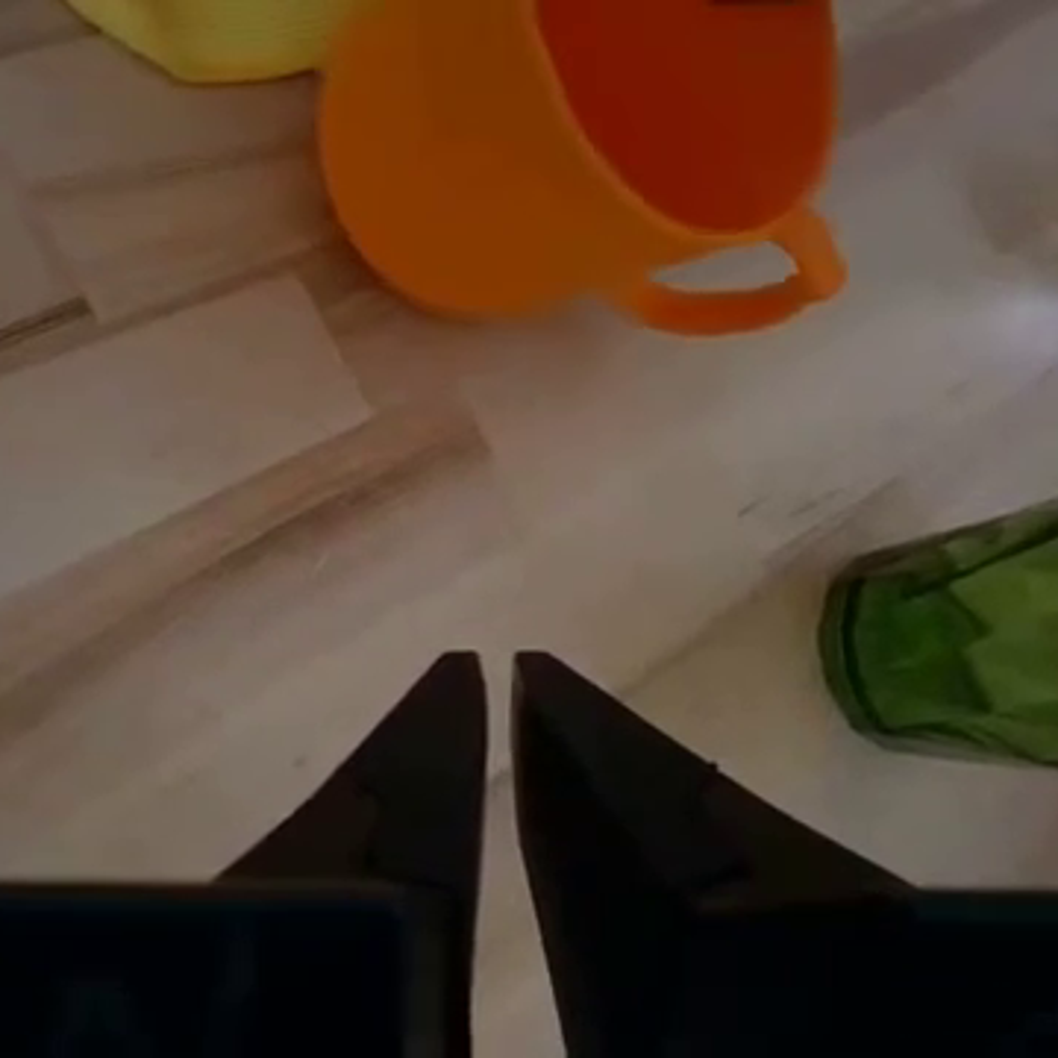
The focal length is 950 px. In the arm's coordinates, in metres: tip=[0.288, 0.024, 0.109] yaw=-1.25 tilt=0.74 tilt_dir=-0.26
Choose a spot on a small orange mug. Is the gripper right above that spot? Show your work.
Small orange mug: pixel (542, 201)
Spot straight below the gripper: (229, 742)
Error right in the image ≈ 0.032 m
Error up in the image ≈ 0.095 m
Image right, in the arm's axes = (cos(yaw), sin(yaw)) = (cos(-1.25), sin(-1.25)) = (0.315, -0.949)
Image up, in the arm's axes = (-sin(yaw), cos(yaw)) = (0.949, 0.315)
Move = error right · image right + error up · image up = 0.032 · (0.315, -0.949) + 0.095 · (0.949, 0.315) = (0.100, 0.000) m
Goal = tip + move = (0.288, 0.024) + (0.100, 0.000) = (0.388, 0.024) m
Distance to move = √(0.100² + 0.000²) = 0.100 m
Lined up (within 0.02 m)? 0.100 ≥ 0.02, so no
